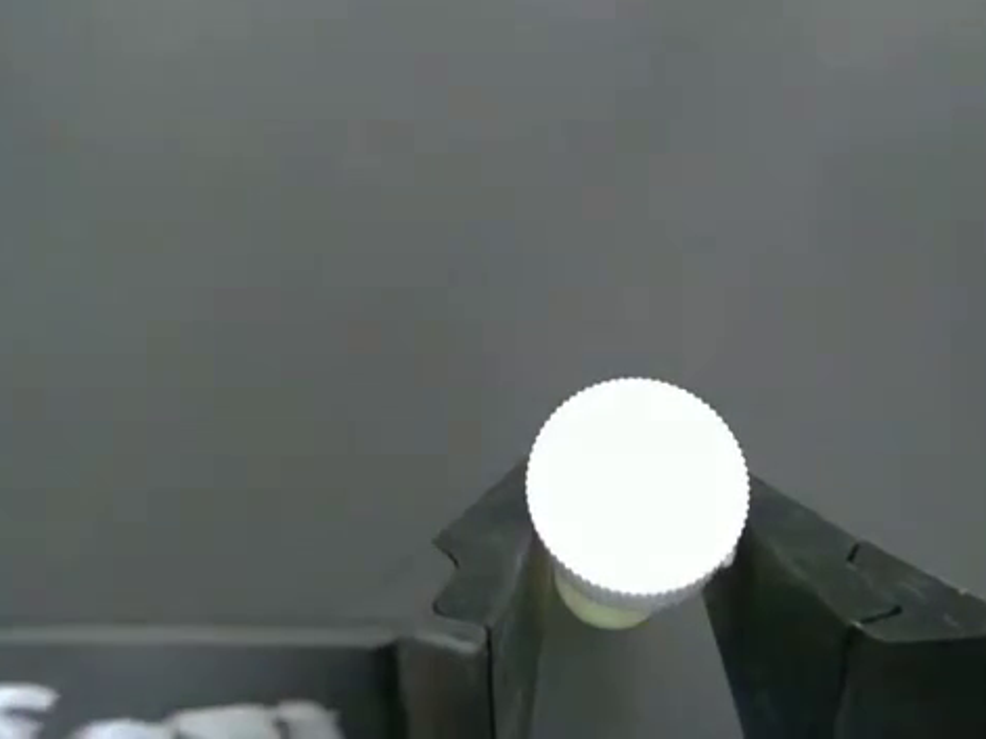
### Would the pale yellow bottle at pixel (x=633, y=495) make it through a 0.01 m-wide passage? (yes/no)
no

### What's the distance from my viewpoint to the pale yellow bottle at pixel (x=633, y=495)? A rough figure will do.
3 in

